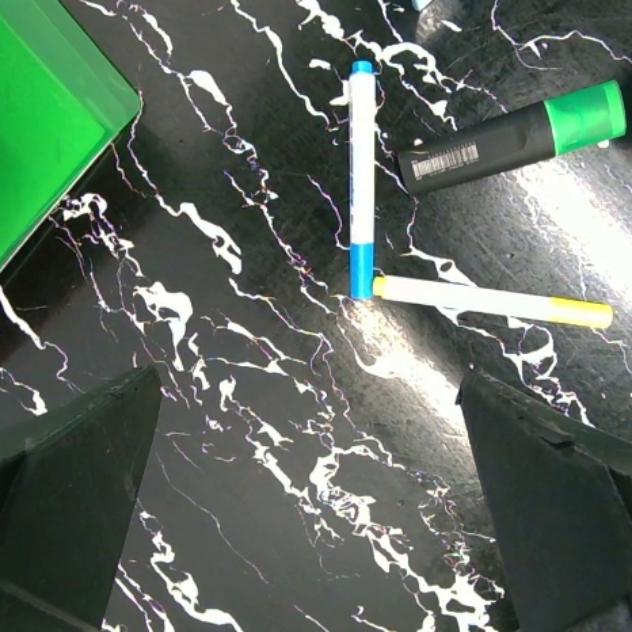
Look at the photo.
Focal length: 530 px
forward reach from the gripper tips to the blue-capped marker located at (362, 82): 18.2 centimetres
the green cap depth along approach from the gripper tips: 14.7 centimetres
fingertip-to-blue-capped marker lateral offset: Right 2.4 centimetres
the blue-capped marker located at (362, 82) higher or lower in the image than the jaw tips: Higher
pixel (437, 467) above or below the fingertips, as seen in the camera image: Below
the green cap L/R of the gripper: Right
